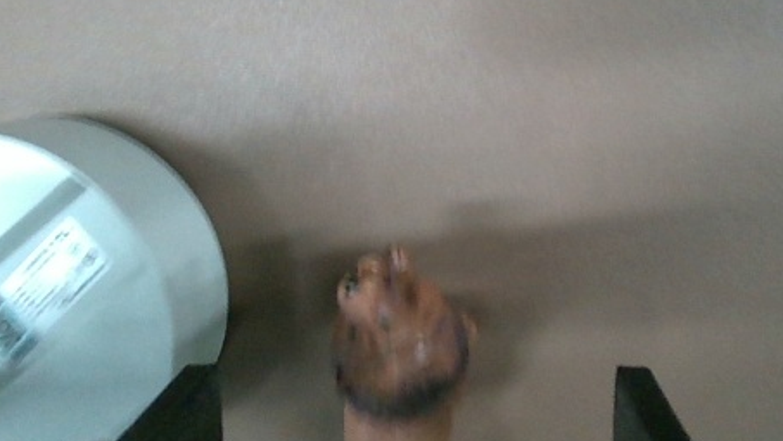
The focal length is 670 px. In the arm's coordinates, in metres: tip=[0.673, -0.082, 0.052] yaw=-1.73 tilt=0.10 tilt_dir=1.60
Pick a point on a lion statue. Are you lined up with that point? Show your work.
Lion statue: pixel (400, 389)
Spot straight below the gripper: (417, 407)
Error right in the picture ≈ -0.002 m
Error up in the picture ≈ 0.011 m
Picture right, in the arm's axes = (cos(yaw), sin(yaw)) = (cos(-1.73), sin(-1.73)) = (-0.159, -0.987)
Picture up, in the arm's axes = (-sin(yaw), cos(yaw)) = (0.987, -0.159)
Move = error right · picture right + error up · picture up = -0.002 · (-0.159, -0.987) + 0.011 · (0.987, -0.159) = (0.011, 0.000) m
Target = tip + move = (0.673, -0.082) + (0.011, 0.000) = (0.684, -0.082) m
Length of the move = √(0.011² + 0.000²) = 0.011 m
Lined up (within 0.02 m)? 0.011 < 0.02, so yes
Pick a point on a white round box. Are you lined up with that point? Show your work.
White round box: pixel (57, 268)
Spot straight below the gripper: (417, 407)
Error right in the picture ≈ -0.115 m
Error up in the picture ≈ 0.026 m
Picture right, in the arm's axes = (cos(yaw), sin(yaw)) = (cos(-1.73), sin(-1.73)) = (-0.159, -0.987)
Picture up, in the arm's axes = (-sin(yaw), cos(yaw)) = (0.987, -0.159)
Move = error right · picture right + error up · picture up = -0.115 · (-0.159, -0.987) + 0.026 · (0.987, -0.159) = (0.044, 0.109) m
Target = tip + move = (0.673, -0.082) + (0.044, 0.109) = (0.717, 0.027) m
Length of the move = √(0.044² + 0.109²) = 0.118 m
Lined up (within 0.02 m)? 0.118 ≥ 0.02, so no
